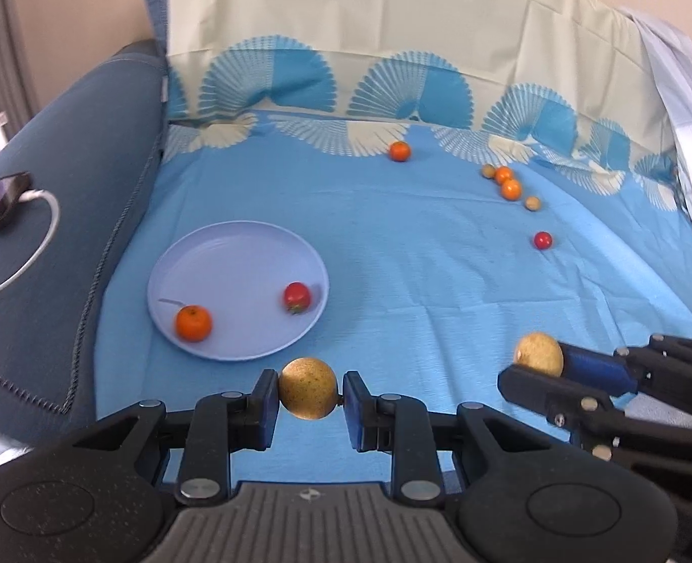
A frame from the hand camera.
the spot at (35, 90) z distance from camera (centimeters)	65.8
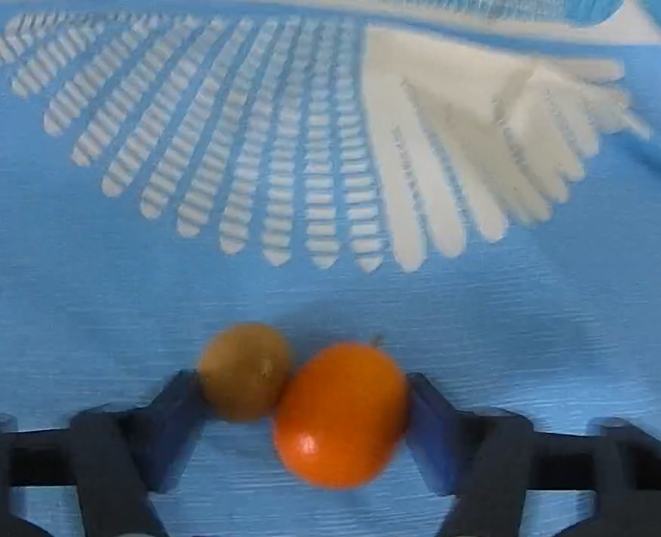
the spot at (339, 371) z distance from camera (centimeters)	14.5
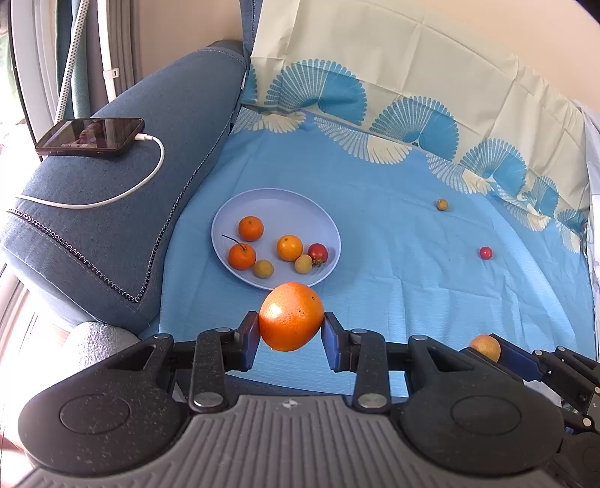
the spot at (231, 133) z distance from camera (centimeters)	61.4
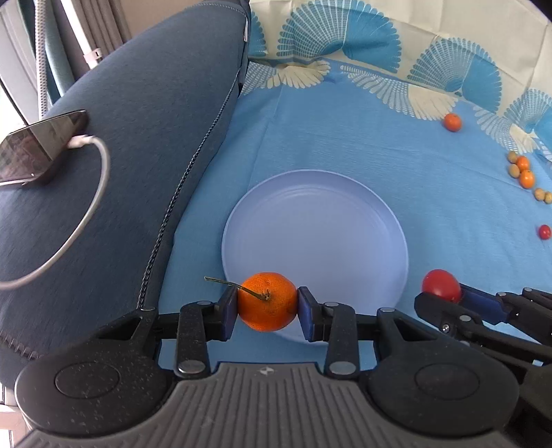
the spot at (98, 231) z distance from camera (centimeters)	17.0
